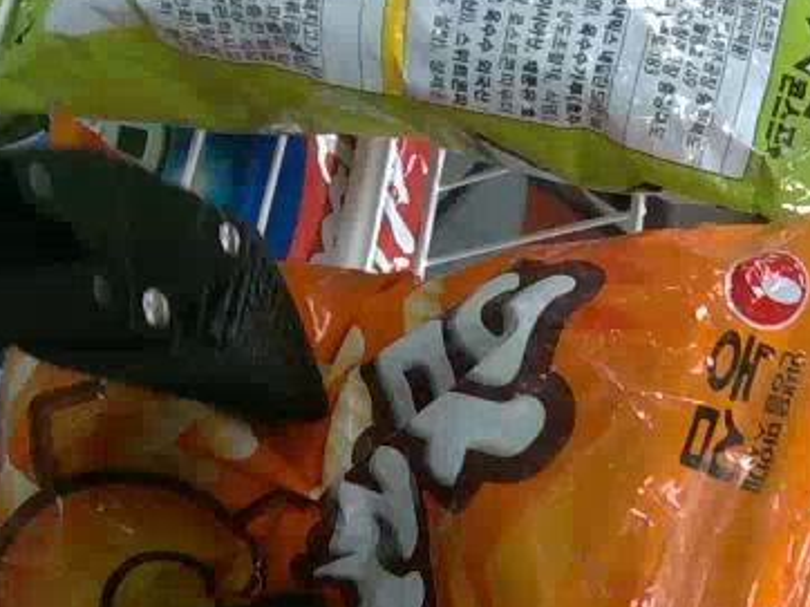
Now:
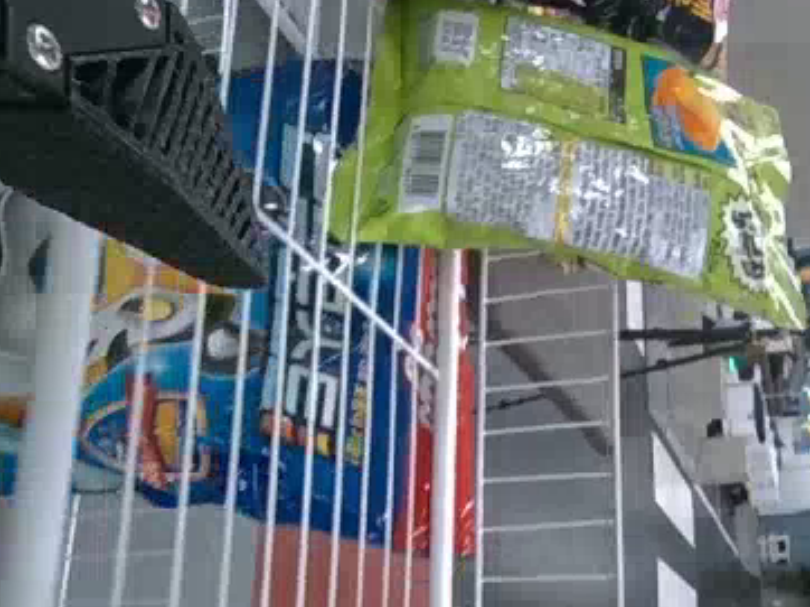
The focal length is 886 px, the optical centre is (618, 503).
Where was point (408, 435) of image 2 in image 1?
hidden
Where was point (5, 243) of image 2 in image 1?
out of view
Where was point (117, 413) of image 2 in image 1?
out of view
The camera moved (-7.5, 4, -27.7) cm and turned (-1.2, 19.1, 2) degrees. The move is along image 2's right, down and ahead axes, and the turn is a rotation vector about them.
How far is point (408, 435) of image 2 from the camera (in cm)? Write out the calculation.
Same point in image 1: hidden, so can't triangulate
Depth by eye ≈ 48.1 cm
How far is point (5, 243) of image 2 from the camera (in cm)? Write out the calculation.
Same point in image 1: out of view, so can't triangulate
Depth by eye ≈ 44.2 cm
